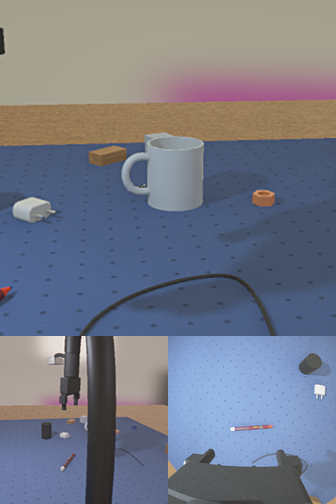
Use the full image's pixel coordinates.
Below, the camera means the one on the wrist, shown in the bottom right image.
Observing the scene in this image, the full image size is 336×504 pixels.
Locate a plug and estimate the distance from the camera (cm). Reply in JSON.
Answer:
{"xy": [319, 390], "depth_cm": 28.8}

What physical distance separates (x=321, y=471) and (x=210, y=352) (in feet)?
2.090

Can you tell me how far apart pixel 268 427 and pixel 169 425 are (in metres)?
0.410

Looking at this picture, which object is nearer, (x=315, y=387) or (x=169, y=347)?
(x=315, y=387)

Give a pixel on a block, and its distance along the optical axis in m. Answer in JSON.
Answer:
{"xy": [315, 500], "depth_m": 0.346}

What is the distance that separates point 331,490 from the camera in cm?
36.2

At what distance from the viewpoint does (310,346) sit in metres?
0.284

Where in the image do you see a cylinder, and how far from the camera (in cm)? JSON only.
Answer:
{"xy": [310, 364], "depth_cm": 23.1}

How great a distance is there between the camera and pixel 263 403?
1.087ft

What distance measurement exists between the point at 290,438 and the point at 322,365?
0.942 ft

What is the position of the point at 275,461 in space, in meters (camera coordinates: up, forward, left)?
(-0.148, 0.357, -0.080)

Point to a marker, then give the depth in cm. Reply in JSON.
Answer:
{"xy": [251, 427], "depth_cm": 33.4}

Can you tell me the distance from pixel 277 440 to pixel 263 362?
0.260 metres

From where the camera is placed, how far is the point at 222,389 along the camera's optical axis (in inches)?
13.21

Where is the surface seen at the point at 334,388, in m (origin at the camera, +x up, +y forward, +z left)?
(0.113, 0.300, -0.293)

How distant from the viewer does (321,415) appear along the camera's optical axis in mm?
319

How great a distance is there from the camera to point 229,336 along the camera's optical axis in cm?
30.5

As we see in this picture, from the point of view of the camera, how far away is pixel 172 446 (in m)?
0.391

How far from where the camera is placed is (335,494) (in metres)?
0.365
